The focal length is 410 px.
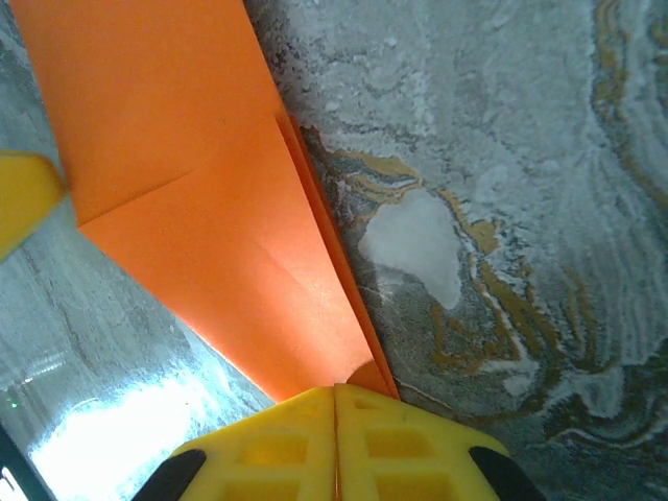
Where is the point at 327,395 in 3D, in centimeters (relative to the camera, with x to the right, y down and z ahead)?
(-0.2, 3.0, 8.4)

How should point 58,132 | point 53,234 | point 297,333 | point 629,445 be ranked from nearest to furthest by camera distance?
point 629,445
point 297,333
point 58,132
point 53,234

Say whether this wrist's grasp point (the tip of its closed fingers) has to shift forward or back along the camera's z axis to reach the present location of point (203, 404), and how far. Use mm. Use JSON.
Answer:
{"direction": "forward", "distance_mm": 36}

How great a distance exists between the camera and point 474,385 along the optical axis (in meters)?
0.074

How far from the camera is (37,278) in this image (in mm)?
186

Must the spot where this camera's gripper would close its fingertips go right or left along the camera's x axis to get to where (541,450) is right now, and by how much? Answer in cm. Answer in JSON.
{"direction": "right", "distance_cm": 3.4}

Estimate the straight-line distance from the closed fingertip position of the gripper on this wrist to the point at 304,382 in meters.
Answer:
0.010

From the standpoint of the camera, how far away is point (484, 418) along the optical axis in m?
0.074

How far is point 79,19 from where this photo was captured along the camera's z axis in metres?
0.113

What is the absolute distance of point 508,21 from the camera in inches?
2.23

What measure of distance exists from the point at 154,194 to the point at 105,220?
0.031 metres

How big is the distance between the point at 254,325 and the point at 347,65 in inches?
2.48

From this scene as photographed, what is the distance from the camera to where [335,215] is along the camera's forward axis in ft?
0.268

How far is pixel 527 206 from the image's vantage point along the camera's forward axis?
0.061 meters

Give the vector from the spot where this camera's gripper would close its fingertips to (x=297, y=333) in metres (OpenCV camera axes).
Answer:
(-0.010, -0.017, -0.001)

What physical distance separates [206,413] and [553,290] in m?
0.111

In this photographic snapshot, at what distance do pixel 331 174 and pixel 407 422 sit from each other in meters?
0.048

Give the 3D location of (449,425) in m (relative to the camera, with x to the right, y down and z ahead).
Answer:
(0.020, 0.030, 0.070)

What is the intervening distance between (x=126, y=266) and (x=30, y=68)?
79 mm

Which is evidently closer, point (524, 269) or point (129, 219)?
point (524, 269)

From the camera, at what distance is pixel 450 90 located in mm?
63

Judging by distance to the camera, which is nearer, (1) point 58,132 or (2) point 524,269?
(2) point 524,269

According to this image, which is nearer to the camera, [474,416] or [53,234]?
[474,416]

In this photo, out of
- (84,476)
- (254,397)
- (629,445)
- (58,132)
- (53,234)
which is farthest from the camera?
(84,476)

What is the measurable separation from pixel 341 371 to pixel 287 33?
0.228 ft

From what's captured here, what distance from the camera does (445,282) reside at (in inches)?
2.83

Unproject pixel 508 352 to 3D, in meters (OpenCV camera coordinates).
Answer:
(0.029, 0.017, 0.068)
